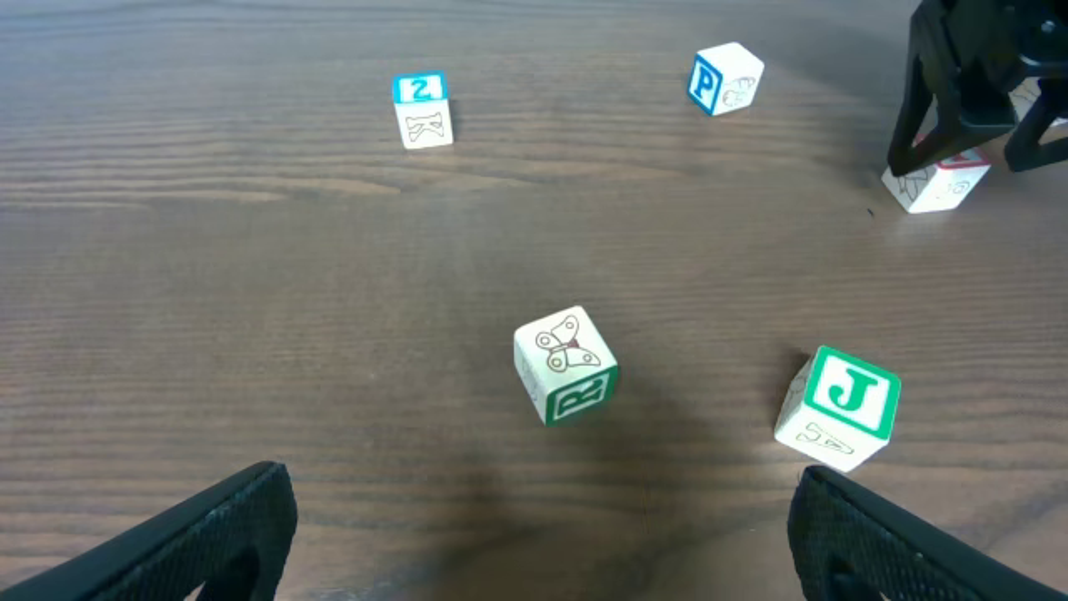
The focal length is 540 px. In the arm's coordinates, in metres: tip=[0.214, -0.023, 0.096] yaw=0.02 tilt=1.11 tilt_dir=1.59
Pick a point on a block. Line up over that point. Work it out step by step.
Block: pixel (564, 361)
Where the gripper would land: (531, 599)
Offset right in the image: about 0.011 m
Offset up in the image: about 0.074 m
Image right, in the arm's axes = (cos(yaw), sin(yaw)) = (cos(0.02), sin(0.02)) = (1.000, 0.020)
Image up, in the arm's axes = (-sin(yaw), cos(yaw)) = (-0.020, 1.000)
Move = offset right * image right + offset up * image up = 0.011 * (1.000, 0.020) + 0.074 * (-0.020, 1.000) = (0.010, 0.074) m
Target = tip + move = (0.214, -0.023) + (0.010, 0.074) = (0.224, 0.051) m
Length of the move = sqrt(0.010^2 + 0.074^2) = 0.075 m
Lined up before moving (within 0.02 m)? 0.075 >= 0.02, so no
